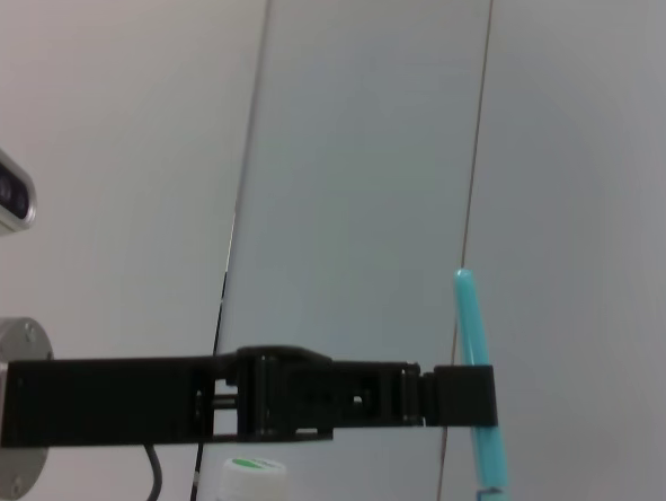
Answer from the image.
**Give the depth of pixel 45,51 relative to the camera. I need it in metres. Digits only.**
0.780

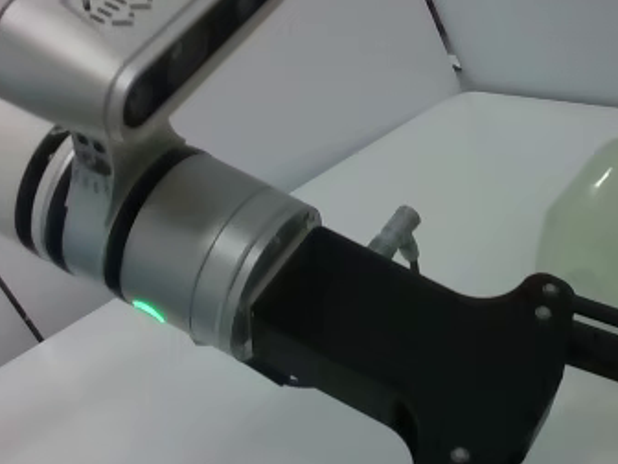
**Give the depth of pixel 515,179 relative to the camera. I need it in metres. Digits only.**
0.725

